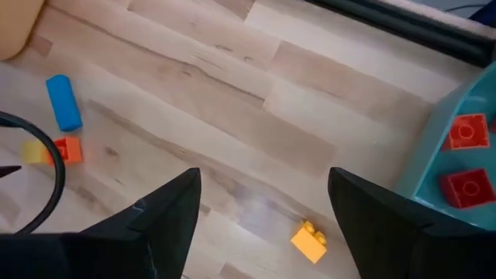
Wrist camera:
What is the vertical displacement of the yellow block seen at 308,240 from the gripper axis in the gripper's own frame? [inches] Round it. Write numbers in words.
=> down: five inches
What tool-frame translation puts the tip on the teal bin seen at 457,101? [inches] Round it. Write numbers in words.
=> right: six inches / up: zero inches / forward: four inches
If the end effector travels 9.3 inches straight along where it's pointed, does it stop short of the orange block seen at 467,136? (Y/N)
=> N
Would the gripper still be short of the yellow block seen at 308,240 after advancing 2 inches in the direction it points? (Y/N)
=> Y
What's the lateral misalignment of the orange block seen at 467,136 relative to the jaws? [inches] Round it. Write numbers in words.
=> right: eight inches
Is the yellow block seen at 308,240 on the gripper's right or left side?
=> right
